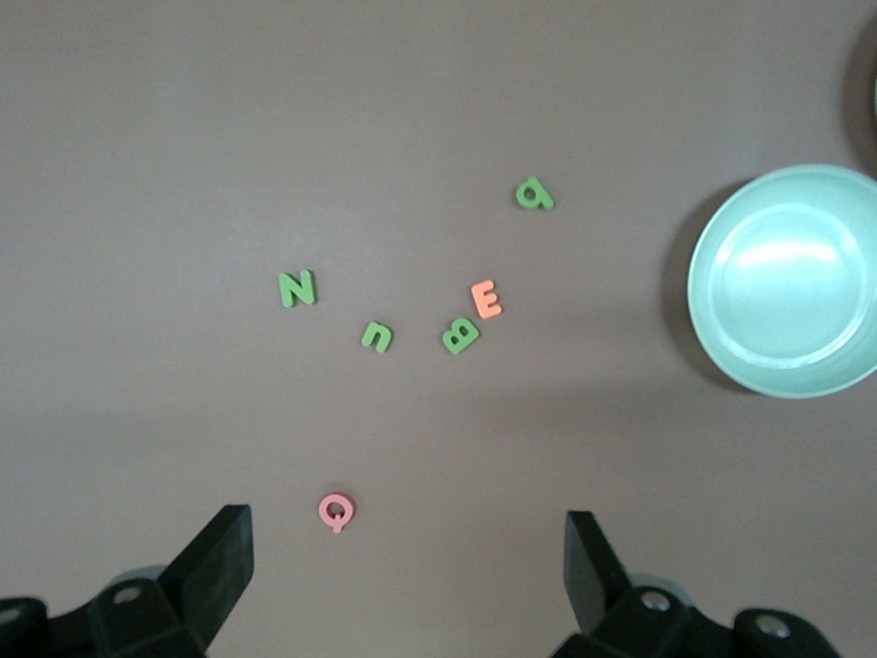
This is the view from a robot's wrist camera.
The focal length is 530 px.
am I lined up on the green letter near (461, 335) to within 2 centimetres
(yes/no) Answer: no
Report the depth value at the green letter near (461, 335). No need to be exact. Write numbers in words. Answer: forty-nine centimetres
